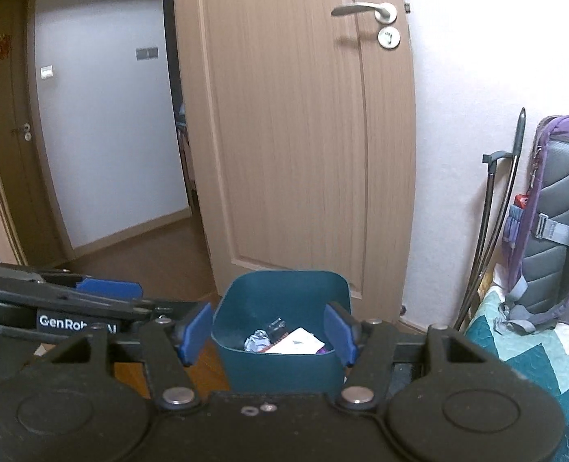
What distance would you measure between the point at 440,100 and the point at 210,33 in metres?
0.71

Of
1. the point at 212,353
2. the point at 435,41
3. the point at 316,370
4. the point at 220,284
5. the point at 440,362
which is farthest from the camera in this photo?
the point at 220,284

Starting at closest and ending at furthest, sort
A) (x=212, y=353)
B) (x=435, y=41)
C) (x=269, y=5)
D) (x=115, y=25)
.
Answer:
(x=435, y=41)
(x=269, y=5)
(x=212, y=353)
(x=115, y=25)

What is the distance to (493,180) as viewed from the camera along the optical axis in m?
0.54

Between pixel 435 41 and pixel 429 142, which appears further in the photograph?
pixel 429 142

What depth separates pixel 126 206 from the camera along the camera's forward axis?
189.2 cm

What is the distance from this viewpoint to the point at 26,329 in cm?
8.7

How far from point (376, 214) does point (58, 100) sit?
75.36 inches

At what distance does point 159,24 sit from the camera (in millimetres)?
1634

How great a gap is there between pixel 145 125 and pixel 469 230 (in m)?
1.97

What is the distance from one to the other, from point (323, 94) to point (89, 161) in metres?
1.65

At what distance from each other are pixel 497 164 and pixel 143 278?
1599 mm

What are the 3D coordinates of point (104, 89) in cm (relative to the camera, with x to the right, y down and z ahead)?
(-115.7, -93.1, 155.2)

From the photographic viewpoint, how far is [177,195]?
214.9cm

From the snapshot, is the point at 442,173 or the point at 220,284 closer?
the point at 442,173

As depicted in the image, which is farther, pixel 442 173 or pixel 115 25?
pixel 115 25

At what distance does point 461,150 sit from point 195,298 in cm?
117.3

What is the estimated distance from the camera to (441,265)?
2.571ft

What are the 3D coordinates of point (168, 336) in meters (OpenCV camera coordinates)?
(-0.036, 0.033, 0.086)

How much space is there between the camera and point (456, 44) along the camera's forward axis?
528 millimetres

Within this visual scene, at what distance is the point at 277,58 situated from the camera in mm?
734

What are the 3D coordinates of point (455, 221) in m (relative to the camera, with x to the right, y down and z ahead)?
(0.457, -0.028, 0.713)

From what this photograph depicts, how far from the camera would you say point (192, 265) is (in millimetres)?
1572
